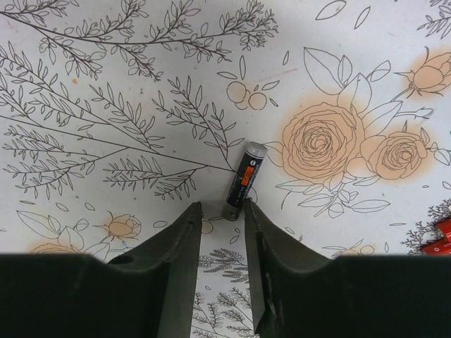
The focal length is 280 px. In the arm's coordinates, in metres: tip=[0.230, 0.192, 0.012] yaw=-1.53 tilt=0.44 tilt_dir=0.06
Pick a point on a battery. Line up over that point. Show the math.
Battery: at (256, 151)
Where the gripper would land: (223, 206)
Offset right in the image ≈ 0.015 m
Offset up in the image ≈ 0.033 m
Image right, in the arm's axes = (cos(yaw), sin(yaw)) = (cos(-1.53), sin(-1.53)) = (0.041, -0.999)
Image up, in the arm's axes = (-sin(yaw), cos(yaw)) = (0.999, 0.041)
Move = offset right · image right + offset up · image up = 0.015 · (0.041, -0.999) + 0.033 · (0.999, 0.041) = (0.034, -0.014) m
New position = tip + move = (0.230, 0.192) + (0.034, -0.014) = (0.264, 0.178) m
Distance to move = √(0.034² + (-0.014)²) = 0.037 m
Already lined up (within 0.02 m)? 0.037 ≥ 0.02, so no
